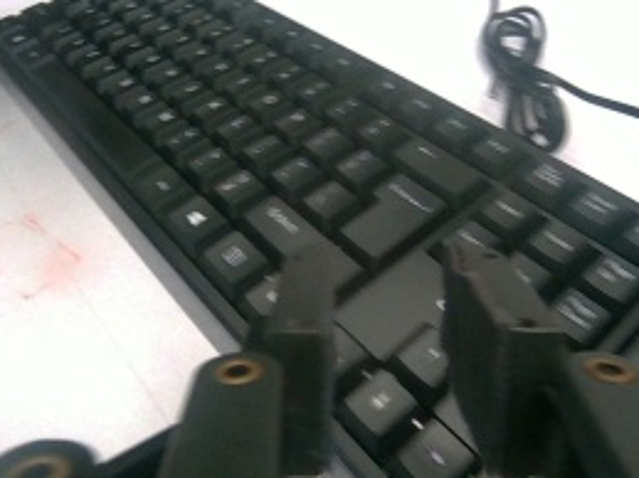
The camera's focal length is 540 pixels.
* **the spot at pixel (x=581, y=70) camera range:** 263 millimeters
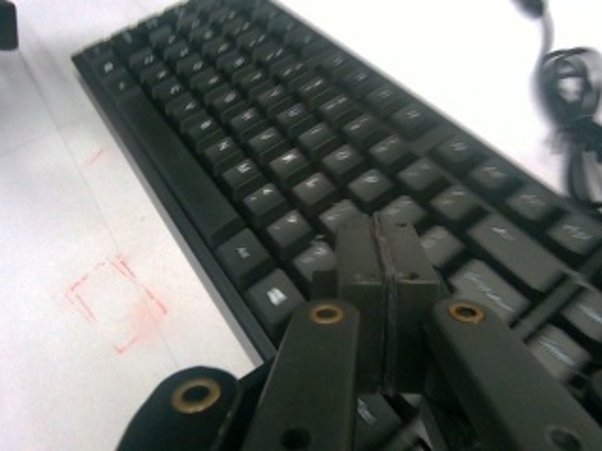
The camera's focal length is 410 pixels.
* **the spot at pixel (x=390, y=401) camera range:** 121 millimeters
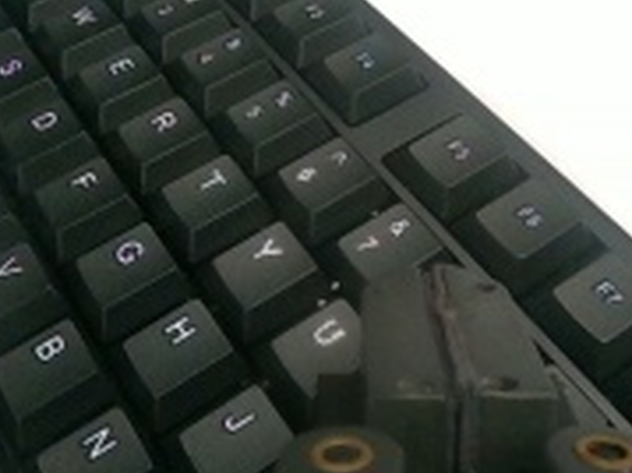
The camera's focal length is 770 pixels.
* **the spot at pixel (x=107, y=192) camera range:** 141 millimeters
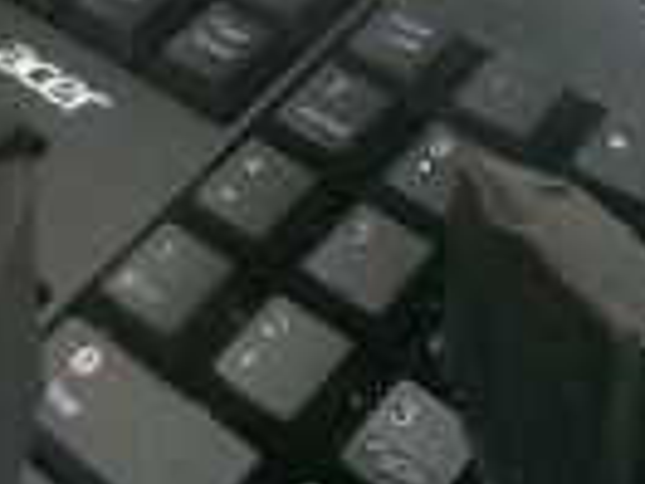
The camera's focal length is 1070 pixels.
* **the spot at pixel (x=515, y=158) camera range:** 159 millimeters
